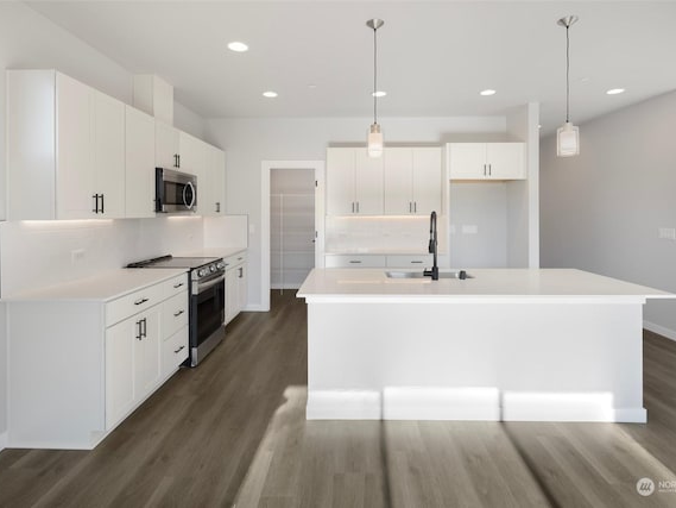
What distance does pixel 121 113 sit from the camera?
343 centimetres

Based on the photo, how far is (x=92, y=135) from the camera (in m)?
3.03

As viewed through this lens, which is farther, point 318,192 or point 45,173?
point 318,192

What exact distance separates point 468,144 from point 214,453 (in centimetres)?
451

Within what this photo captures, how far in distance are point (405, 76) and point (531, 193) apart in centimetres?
222

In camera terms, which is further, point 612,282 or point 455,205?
point 455,205

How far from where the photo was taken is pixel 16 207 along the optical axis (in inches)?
106

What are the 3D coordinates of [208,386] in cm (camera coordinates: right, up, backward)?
(-102, -104, -363)

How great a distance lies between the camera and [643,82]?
174 inches

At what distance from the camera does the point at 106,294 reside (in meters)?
2.75

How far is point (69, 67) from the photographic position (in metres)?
3.36

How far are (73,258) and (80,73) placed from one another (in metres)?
1.40

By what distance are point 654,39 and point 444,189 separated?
106 inches

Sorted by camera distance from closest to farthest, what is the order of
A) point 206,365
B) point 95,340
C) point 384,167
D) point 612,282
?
point 95,340, point 612,282, point 206,365, point 384,167

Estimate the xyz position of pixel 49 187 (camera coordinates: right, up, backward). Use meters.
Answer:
(-1.68, 0.39, -2.70)

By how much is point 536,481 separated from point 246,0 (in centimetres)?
315

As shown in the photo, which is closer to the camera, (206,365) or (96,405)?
(96,405)

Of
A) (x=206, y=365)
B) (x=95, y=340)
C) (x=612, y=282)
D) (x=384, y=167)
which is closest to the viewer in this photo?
(x=95, y=340)

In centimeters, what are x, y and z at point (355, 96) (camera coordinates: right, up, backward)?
(20, 173, -507)

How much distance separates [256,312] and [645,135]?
204 inches

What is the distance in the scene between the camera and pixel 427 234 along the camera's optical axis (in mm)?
6233

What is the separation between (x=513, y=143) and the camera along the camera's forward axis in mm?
5520

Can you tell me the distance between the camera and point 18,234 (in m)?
2.79
